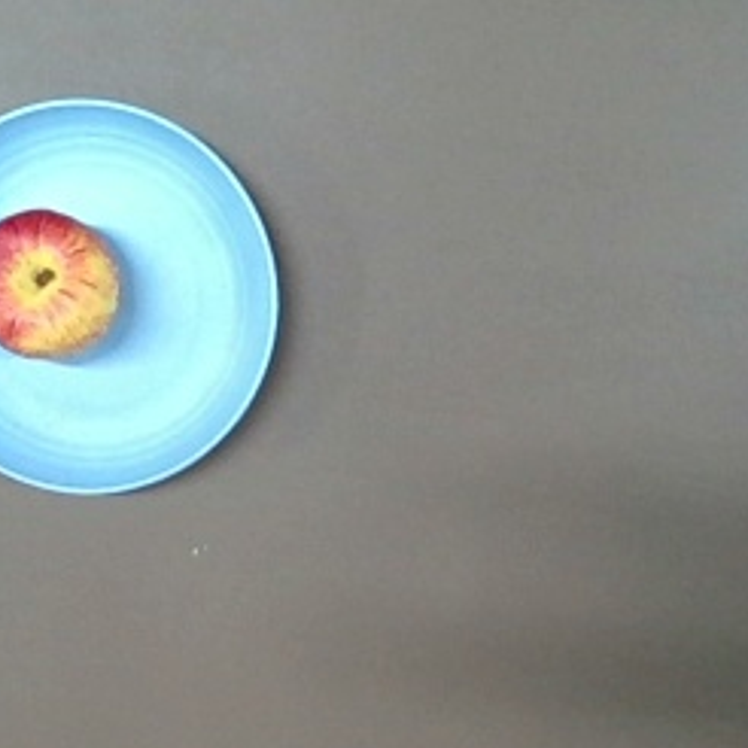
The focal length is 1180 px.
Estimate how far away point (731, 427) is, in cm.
62.6
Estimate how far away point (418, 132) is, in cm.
60.7
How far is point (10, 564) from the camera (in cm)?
65.6
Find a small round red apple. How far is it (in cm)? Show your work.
Pixel: (41, 263)
Opposite edges: (44, 211), (44, 357)
Apparent size = 357 − 211 = 146 px
Physical size ≈ 6.9 cm
Distance = focal length × physical size ÷ apparent size = 1180 × 6.9 ÷ 146 = 55.8 cm
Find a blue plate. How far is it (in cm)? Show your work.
Pixel: (114, 421)
Opposite edges: (85, 101), (85, 491)
Apparent size = 491 − 101 = 390 px
Physical size ≈ 20.0 cm
Distance = focal length × physical size ÷ apparent size = 1180 × 20.0 ÷ 390 = 60.5 cm
